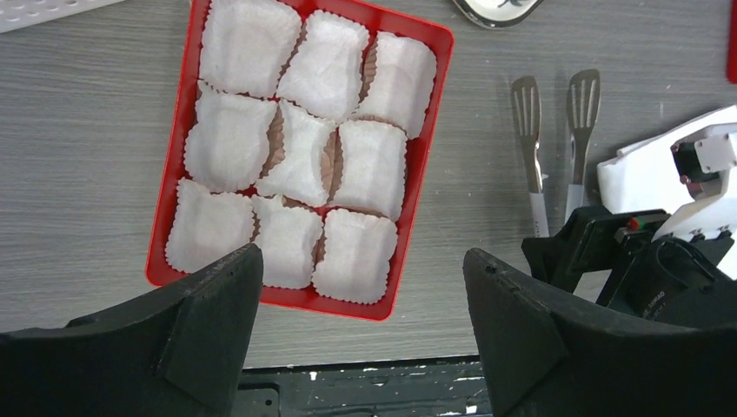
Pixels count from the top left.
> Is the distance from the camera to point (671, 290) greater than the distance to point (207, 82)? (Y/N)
N
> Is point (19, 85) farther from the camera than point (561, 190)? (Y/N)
N
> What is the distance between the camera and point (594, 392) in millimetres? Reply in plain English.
The distance from the camera to point (594, 392) comes out to 65 millimetres.
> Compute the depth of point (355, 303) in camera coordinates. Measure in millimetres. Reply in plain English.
From where the picture was taken, point (355, 303) is about 351 millimetres away.
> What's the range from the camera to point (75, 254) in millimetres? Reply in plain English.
The distance from the camera to point (75, 254) is 330 millimetres.
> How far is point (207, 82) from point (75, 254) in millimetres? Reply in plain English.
Point (75, 254) lies at a distance from point (207, 82) of about 193 millimetres.
